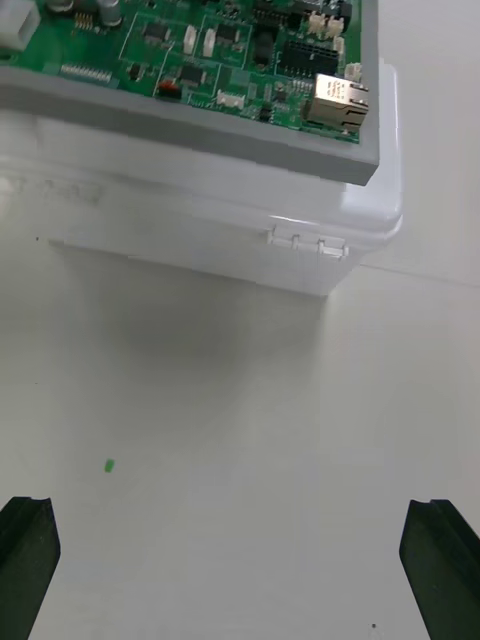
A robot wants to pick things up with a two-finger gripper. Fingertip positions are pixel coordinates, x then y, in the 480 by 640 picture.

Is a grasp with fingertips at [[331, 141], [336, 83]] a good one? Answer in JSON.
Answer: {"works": true}

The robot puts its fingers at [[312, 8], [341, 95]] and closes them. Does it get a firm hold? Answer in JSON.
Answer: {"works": false, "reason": "finger_hits_object"}

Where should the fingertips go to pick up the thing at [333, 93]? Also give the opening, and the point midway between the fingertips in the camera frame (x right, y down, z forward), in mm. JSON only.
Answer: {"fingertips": [[315, 63], [350, 165]], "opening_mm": 64, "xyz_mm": [46, -98, 182]}

